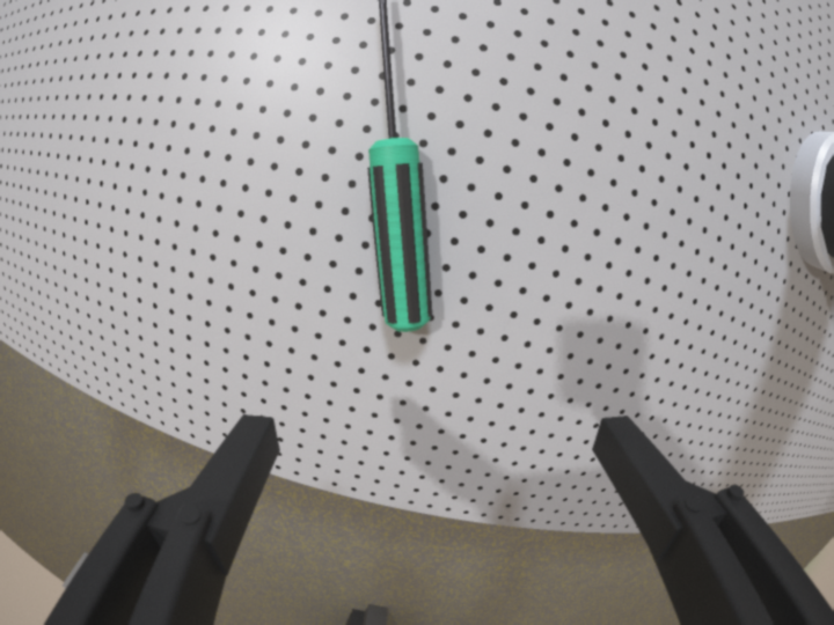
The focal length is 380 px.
How far is the screwdriver from the fingertips, broken down into sideways, up-down and forward-back, in centimetres? Roughly is fine. Count right and down and forward as positive.
[-1, -6, 6]

Describe the move, relative to the hand, that would put the fingertips at the point at (266,303). (in centimetres) Roughly is fine. Count right and down and forward as positive.
[-8, -1, 8]

What is the fingertip distance to the point at (490,504), in centimetres? Roughly is fine.
15

